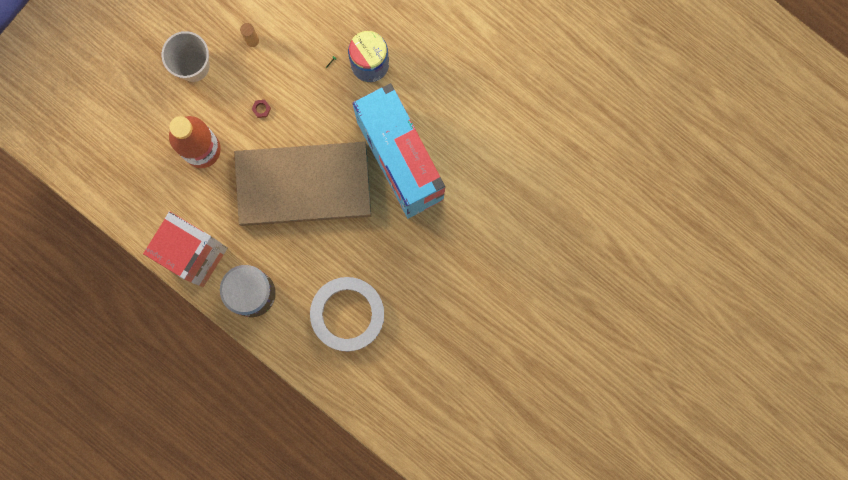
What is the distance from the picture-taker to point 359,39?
248.0 centimetres

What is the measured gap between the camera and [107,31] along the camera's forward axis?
2.60 metres

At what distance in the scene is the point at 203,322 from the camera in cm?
338.2

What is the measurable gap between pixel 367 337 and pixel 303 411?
2.842ft

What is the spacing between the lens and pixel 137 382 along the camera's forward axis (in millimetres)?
3371

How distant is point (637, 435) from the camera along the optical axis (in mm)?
2552

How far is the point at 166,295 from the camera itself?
3386mm

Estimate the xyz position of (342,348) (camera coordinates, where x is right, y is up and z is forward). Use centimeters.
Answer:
(-12.4, -16.5, 253.8)

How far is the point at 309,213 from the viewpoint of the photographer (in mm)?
2548

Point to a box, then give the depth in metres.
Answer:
(302, 183), 2.552 metres

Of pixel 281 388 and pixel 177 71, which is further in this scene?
pixel 281 388

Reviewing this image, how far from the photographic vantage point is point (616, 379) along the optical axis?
2559 mm

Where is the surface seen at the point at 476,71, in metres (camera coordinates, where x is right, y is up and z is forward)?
(0.082, 0.263, 2.598)

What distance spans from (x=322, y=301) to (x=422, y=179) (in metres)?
0.28

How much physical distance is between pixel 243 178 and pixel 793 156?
0.85 metres

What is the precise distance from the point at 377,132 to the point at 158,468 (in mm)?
1232

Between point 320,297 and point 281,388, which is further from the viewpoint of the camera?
point 281,388
